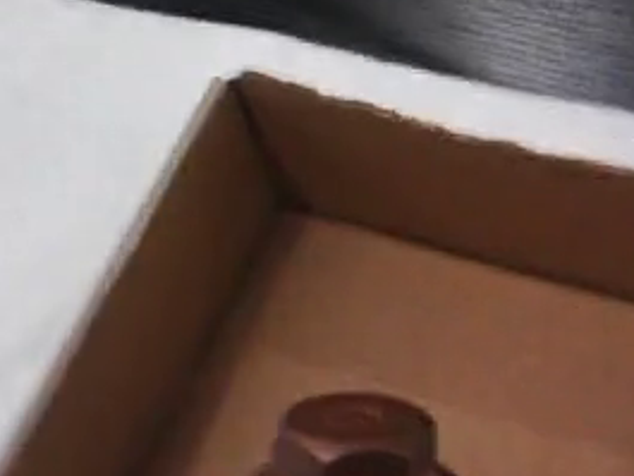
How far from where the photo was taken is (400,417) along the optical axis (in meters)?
0.110

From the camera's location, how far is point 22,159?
40.6 cm

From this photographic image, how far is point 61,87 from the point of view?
42.6 centimetres

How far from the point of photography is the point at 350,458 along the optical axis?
0.343ft

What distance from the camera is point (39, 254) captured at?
378 mm

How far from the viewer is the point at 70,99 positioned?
1.381 feet

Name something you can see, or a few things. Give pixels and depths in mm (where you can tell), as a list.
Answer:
- copper bolt (355,470): 105 mm
- open cardboard box (575,214)
